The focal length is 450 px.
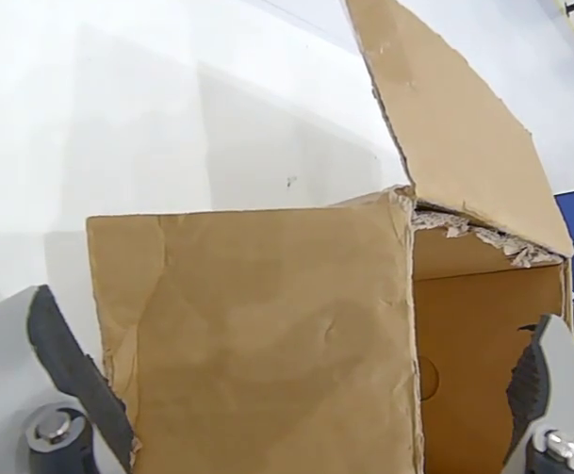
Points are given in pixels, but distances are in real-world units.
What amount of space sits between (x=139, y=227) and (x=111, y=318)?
0.033m

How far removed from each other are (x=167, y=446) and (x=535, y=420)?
0.400ft

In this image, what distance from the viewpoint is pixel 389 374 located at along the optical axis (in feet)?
0.504

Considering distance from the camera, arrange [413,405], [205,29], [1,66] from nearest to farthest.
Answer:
[413,405] < [1,66] < [205,29]

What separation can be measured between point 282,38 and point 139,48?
142 mm

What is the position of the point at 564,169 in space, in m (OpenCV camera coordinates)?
(2.430, -0.608, 3.891)

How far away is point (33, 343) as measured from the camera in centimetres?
8.8

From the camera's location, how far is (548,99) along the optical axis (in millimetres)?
3832

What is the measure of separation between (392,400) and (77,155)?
20.3cm

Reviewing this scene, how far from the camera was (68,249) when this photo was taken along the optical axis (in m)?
0.237

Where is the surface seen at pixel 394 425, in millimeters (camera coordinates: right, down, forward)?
(38, 67, 152)

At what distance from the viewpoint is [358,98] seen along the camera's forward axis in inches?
18.58

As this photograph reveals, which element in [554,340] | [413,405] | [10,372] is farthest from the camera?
[413,405]

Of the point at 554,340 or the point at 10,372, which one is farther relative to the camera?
the point at 554,340

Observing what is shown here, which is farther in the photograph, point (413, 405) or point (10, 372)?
point (413, 405)

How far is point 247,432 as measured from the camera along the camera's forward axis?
156 millimetres

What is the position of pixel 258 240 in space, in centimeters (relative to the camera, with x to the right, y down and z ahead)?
(-1.0, 0.2, 16.5)

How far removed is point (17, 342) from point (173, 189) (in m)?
0.211

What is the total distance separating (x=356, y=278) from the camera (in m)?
0.159

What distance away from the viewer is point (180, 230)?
6.57 inches

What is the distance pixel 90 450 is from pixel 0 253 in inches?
6.76

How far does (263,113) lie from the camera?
1.195 feet

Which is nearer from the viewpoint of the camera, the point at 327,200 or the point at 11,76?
the point at 11,76
